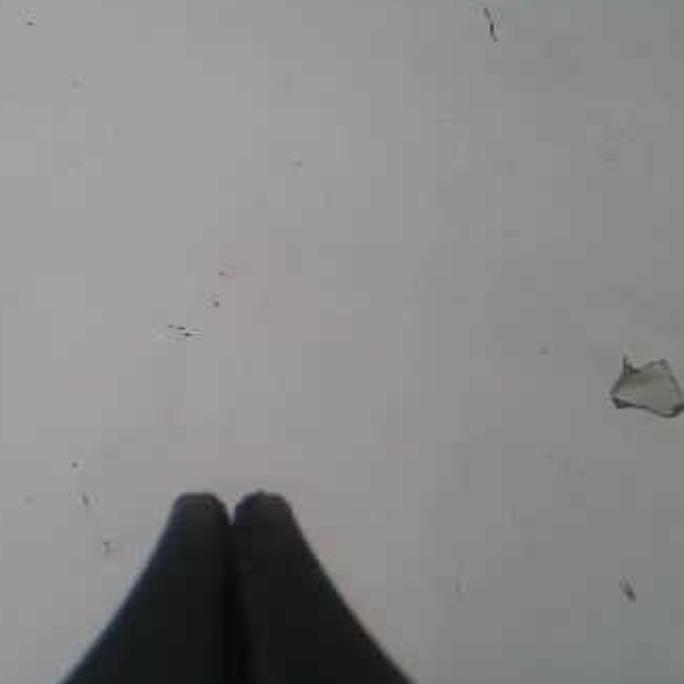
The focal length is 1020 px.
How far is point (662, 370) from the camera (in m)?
0.315
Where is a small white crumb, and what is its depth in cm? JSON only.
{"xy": [651, 388], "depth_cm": 31.0}
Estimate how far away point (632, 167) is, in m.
0.389
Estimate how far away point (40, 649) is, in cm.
25.6
